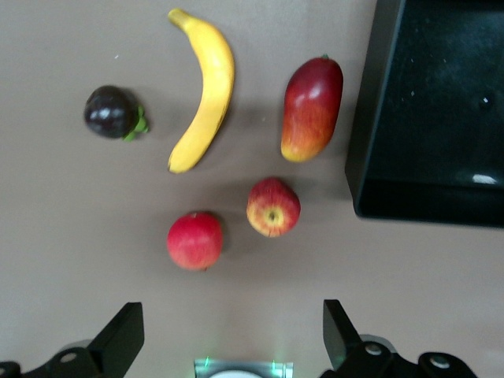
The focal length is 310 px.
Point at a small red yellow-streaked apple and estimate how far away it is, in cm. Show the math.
Position in the image: (194, 235)
Opposite edges: (194, 212), (194, 269)
Span in pixels = 269 - 212 = 57 px
Actual span ~ 7.8 cm
Distance = focal length * actual span / span in pixels = 310 * 7.8 / 57 = 42.4 cm
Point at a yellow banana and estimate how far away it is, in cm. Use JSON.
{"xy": [209, 43], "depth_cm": 32.7}
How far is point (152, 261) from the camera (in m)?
0.496
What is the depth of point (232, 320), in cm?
54.4
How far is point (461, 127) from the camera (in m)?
0.380
